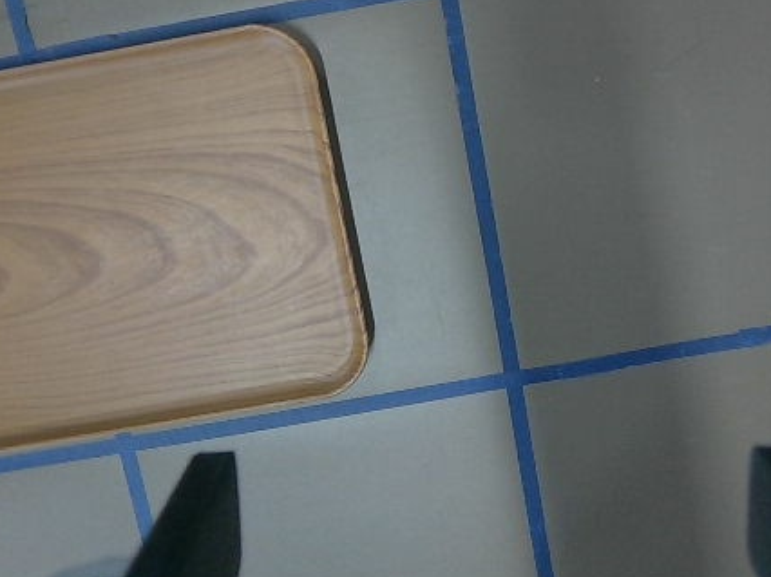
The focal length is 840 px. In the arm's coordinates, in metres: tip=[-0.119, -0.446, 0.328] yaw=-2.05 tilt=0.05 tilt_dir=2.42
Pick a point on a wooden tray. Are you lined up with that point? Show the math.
Wooden tray: pixel (98, 243)
Going straight down, the gripper lands at: (450, 181)
Gap right in the picture ≈ -0.208 m
Gap up in the picture ≈ -0.035 m
Picture right, in the arm's axes = (cos(yaw), sin(yaw)) = (cos(-2.05), sin(-2.05)) = (-0.461, -0.887)
Picture up, in the arm's axes = (-sin(yaw), cos(yaw)) = (0.887, -0.461)
Move = gap right · picture right + gap up · picture up = -0.208 · (-0.461, -0.887) + (-0.035) · (0.887, -0.461) = (0.065, 0.201) m
New position = tip + move = (-0.119, -0.446) + (0.065, 0.201) = (-0.054, -0.245) m
Distance to move = √(0.065² + 0.201²) = 0.211 m
Lined up (within 0.02 m)? 0.211 ≥ 0.02, so no
